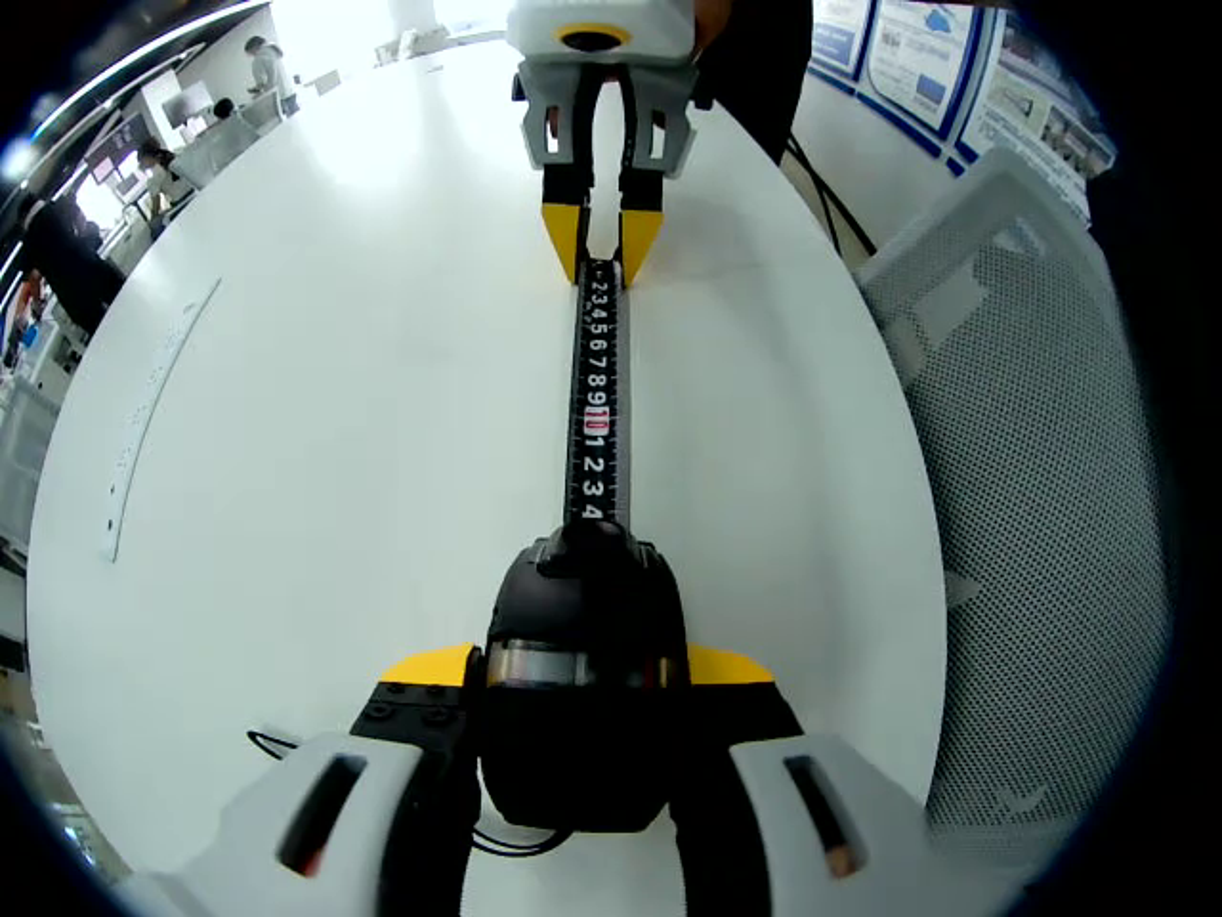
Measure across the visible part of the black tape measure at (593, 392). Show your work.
Physical span: about 2.5 cm
Edges: (571, 392), (627, 392)
Span in pixels = 627 - 571 = 56 px
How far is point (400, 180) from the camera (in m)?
0.28
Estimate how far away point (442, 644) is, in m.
0.14
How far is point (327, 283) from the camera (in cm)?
22.1
